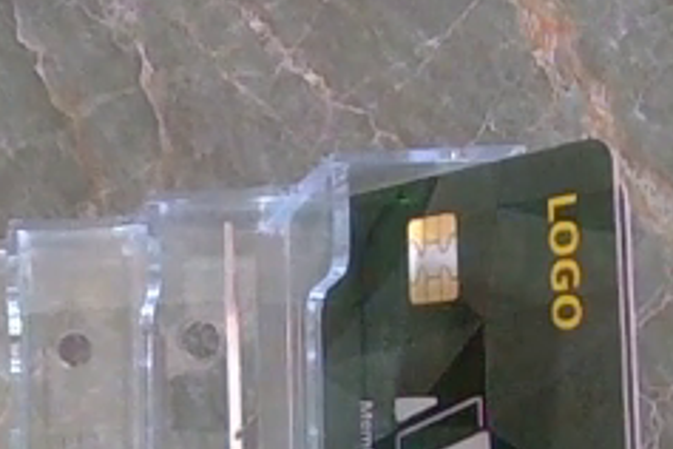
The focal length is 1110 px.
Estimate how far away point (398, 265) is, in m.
0.14
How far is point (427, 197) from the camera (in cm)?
13.5
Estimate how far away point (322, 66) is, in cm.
23.5
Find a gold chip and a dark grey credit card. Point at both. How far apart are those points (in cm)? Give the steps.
Gold chip: pixel (433, 254), depth: about 13.5 cm
Dark grey credit card: pixel (478, 314), depth: about 12.9 cm
Gap in the image plane: about 0.8 cm
Depth gap = 13.5 - 12.9 = 0.6 cm
Distance = sqrt(gap in the image plane^2 + depth gap^2) = sqrt(0.8^2 + 0.6^2) = 1.0 cm
